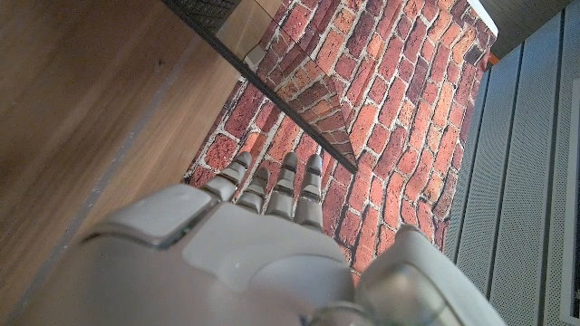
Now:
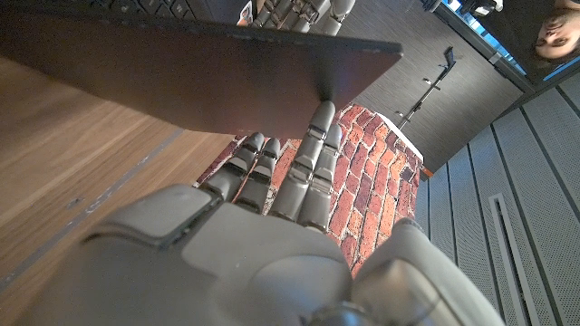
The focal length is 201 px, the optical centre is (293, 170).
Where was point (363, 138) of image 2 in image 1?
[423, 10]
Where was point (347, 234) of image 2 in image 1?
[397, 125]
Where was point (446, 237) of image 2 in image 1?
[499, 134]
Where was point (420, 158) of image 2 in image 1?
[494, 33]
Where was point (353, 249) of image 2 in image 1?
[403, 140]
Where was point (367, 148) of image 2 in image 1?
[426, 23]
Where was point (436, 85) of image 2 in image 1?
out of view
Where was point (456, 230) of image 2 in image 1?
[515, 124]
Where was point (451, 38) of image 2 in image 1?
out of view
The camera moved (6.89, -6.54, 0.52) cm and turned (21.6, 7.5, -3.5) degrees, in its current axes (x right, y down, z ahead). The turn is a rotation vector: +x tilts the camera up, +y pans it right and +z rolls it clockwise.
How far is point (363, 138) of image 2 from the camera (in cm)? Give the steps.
In image 1: (423, 10)
Lens distortion: small, but non-square pixels can throw off triangulation
Depth by eye ≈ 104.5 cm
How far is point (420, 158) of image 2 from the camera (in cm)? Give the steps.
In image 1: (494, 33)
Lens distortion: small, but non-square pixels can throw off triangulation
Depth by eye ≈ 119.7 cm
